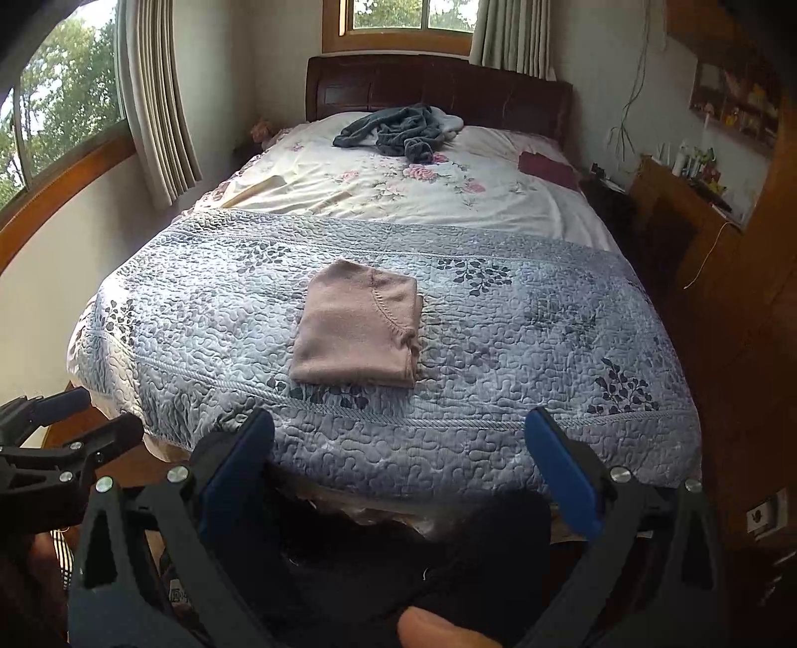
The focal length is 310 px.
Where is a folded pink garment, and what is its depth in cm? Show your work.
Pixel: (356, 329)
Edges: (301, 319), (418, 331)
Span in the image = sqrt((418 - 301)**2 + (331 - 319)**2) = 118 px
Physical span ~ 22.2 cm
Distance = focal length * physical span / span in the image = 310 * 22.2 / 118 = 58.3 cm
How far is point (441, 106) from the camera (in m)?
1.598
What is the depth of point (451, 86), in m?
1.490
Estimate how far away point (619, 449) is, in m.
0.422
